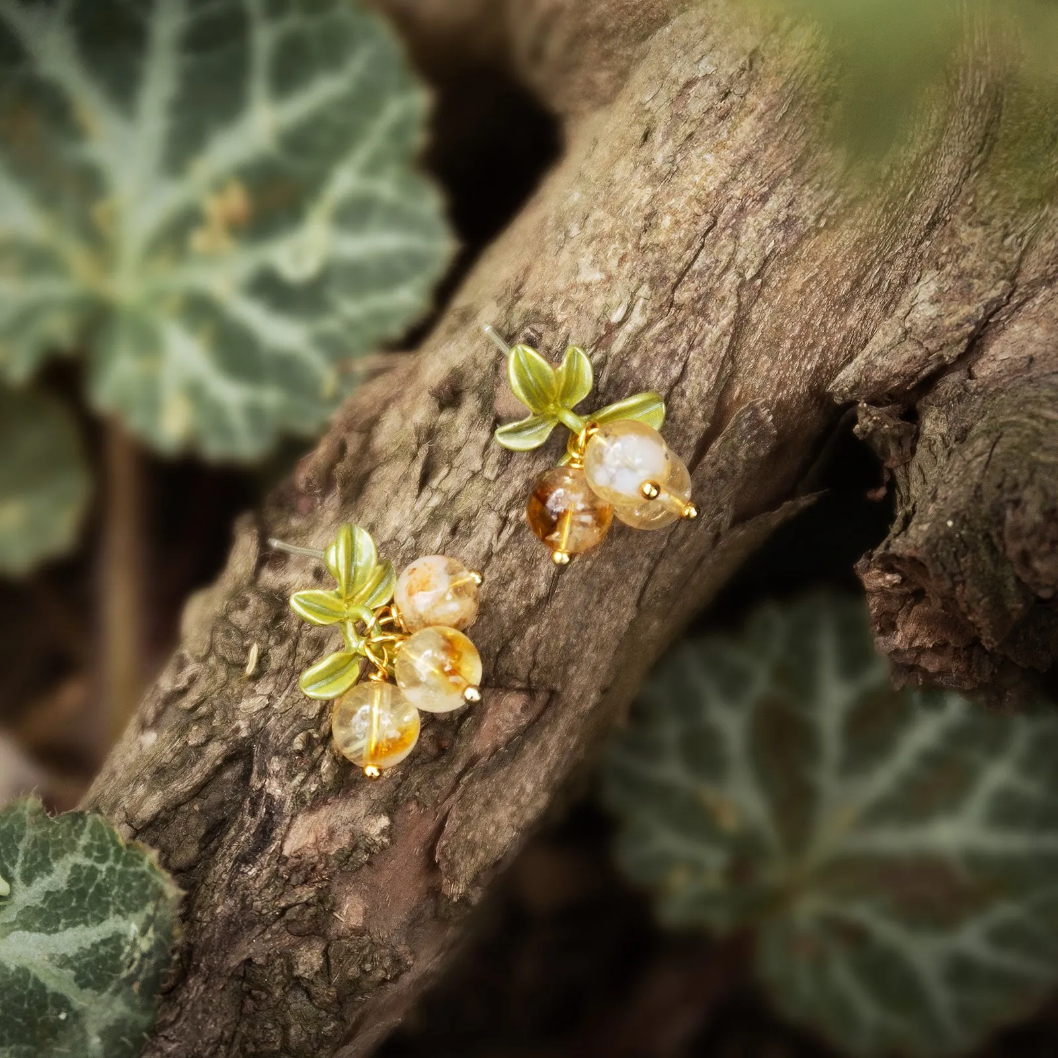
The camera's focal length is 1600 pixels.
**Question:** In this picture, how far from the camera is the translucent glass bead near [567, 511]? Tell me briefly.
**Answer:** Looks like 145 mm.

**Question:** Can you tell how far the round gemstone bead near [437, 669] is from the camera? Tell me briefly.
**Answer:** About 142 mm from the camera.

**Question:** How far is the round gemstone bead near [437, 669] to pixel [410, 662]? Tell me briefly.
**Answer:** ~3 mm

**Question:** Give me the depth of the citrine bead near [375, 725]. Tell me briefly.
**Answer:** 141 mm, roughly.

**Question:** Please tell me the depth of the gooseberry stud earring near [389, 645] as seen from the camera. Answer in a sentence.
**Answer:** It's roughly 149 mm from the lens.

